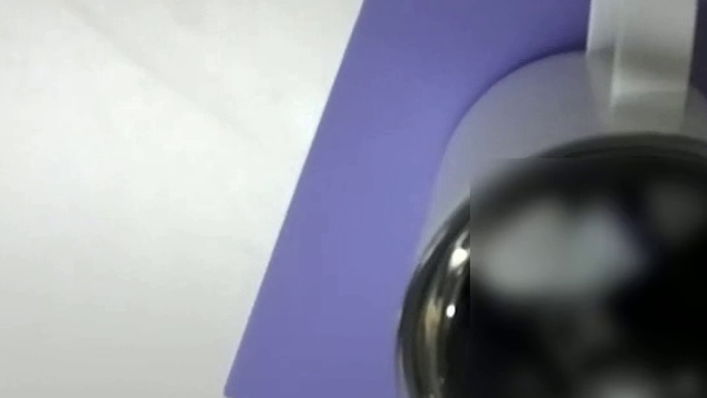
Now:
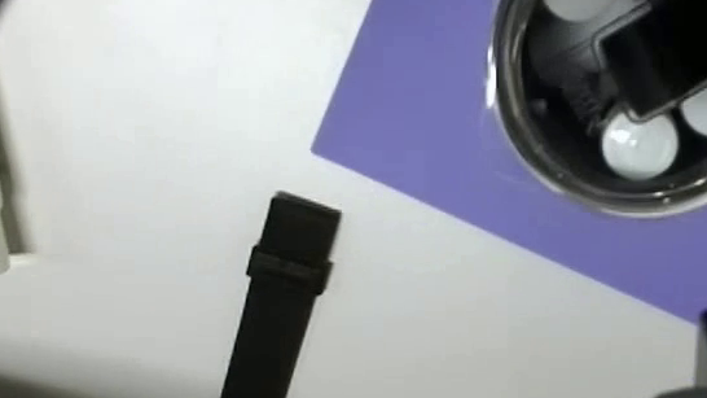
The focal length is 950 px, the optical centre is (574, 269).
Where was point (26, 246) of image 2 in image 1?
out of view
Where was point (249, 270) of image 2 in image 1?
out of view
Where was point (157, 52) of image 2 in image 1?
[24, 291]
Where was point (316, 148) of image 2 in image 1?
[230, 391]
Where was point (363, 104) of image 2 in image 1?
[284, 337]
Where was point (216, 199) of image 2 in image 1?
out of view
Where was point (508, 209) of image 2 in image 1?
out of view
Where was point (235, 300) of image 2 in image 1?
out of view
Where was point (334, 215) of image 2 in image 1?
out of view
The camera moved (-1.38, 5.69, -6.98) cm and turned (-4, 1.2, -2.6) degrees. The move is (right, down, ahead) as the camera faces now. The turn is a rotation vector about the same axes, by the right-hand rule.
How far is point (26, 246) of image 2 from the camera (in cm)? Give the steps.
Same point in image 1: out of view, so can't triangulate
Depth ≈ 36.7 cm
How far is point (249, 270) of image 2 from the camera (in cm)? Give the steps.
Same point in image 1: out of view, so can't triangulate
Depth ≈ 37.2 cm
